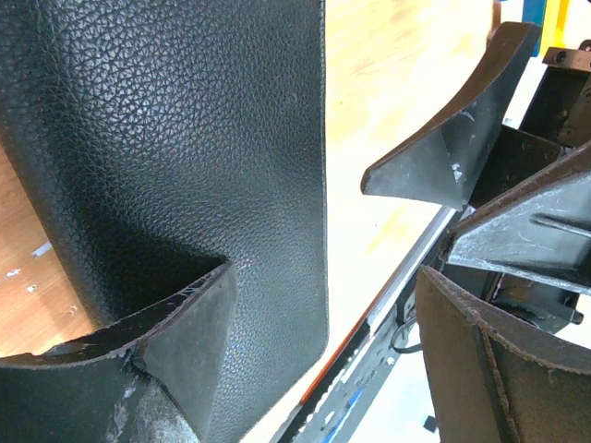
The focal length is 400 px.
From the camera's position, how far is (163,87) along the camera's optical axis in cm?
11.5

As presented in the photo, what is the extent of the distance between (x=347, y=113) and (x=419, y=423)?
0.477m

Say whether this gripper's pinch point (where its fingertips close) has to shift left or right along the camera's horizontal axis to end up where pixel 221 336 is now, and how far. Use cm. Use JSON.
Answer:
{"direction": "left", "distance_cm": 3.4}

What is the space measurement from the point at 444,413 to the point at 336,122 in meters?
0.160

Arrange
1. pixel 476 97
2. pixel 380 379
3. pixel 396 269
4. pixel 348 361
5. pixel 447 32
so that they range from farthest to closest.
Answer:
pixel 380 379 → pixel 396 269 → pixel 348 361 → pixel 447 32 → pixel 476 97

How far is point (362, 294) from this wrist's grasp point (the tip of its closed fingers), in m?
0.188

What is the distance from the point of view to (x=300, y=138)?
0.167 metres

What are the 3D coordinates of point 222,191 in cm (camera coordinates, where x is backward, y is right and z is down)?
(-14.2, -2.5, -1.0)

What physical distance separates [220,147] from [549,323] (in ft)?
1.250

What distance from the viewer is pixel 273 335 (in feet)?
0.644

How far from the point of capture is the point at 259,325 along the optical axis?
184mm

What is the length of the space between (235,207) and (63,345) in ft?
0.265

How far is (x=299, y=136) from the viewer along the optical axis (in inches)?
6.53

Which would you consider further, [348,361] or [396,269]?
[396,269]

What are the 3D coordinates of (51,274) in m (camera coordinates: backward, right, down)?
(-0.127, -0.074, 0.016)

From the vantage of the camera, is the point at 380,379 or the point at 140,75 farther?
the point at 380,379

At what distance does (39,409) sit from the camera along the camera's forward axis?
5.3 centimetres

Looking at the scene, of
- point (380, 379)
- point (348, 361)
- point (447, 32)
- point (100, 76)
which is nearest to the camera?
point (100, 76)

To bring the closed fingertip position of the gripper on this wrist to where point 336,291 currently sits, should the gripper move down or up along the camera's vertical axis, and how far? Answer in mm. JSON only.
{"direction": "down", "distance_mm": 31}

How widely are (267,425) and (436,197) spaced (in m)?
0.182

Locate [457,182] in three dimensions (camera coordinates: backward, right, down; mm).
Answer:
(-214, 90, -22)

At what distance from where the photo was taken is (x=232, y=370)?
178 mm

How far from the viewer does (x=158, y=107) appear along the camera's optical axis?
4.55 inches

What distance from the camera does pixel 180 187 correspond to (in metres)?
0.129

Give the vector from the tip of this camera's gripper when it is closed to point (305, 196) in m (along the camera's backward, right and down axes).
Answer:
(-0.032, -0.006, -0.030)

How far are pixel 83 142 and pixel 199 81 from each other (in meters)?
0.038

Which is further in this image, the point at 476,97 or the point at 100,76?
the point at 476,97
